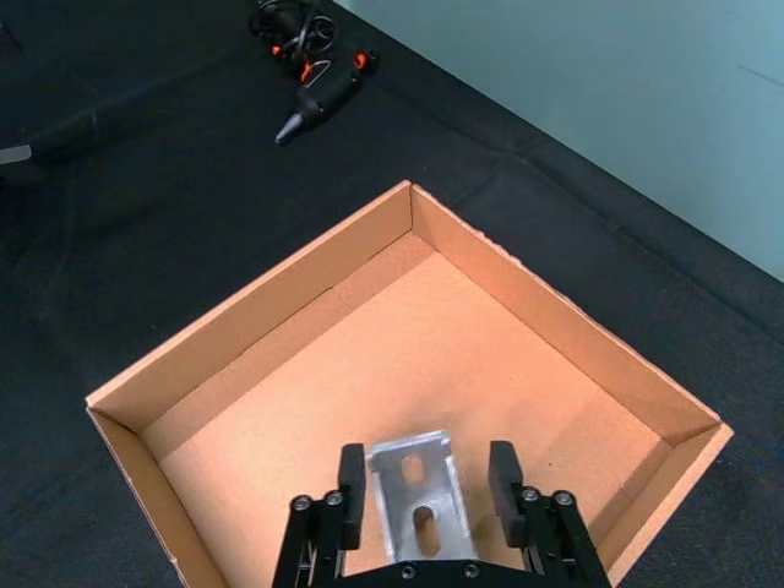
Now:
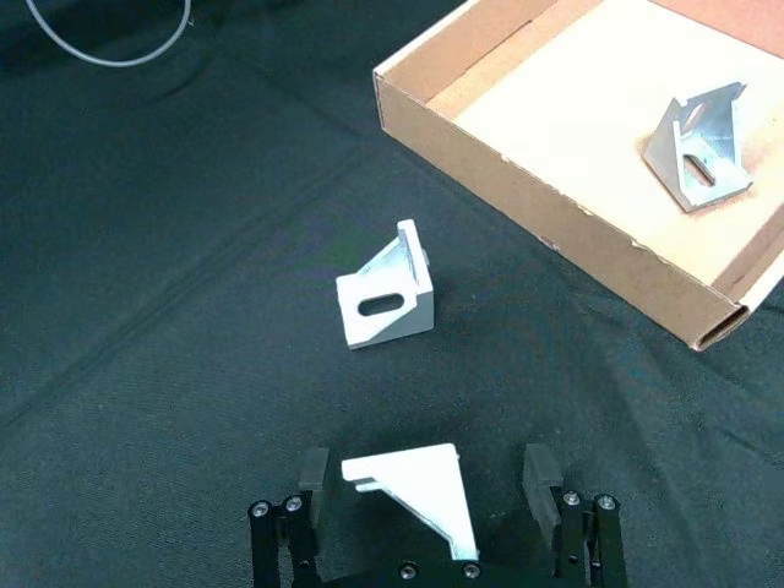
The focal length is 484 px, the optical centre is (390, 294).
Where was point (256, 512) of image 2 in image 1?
on the gripper
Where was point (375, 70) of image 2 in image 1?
[87, 399]
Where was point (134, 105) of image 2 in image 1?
out of view
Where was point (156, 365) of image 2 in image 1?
out of view
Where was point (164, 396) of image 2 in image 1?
out of view
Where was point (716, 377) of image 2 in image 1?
out of view
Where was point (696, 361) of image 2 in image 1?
out of view
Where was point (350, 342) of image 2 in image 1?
out of view
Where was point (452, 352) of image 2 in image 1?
out of view
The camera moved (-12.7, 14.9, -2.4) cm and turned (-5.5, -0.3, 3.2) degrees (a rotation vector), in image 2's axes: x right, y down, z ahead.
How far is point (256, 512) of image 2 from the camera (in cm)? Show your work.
Same point in image 1: it moves with the camera, so can't triangulate
Depth ≈ 13.2 cm
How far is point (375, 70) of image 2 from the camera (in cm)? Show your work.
Same point in image 1: (87, 399)
Lens distortion: small
Corrected for the turn = (87, 399) rotated by (5.5, 0.3, -3.2) degrees = (101, 367)
Shift in y = 367 − 70 = 297 px
Pixels from centre = 367 − 294 = 73 px
Depth = (focal length × move down − pixels from centre × move ahead) ÷ shift = (484 × 14.9 − 73 × (-2.4)) ÷ 297 = (7211.6 − (-175.2)) ÷ 297 = 7386.8 ÷ 297 = 24.9 cm
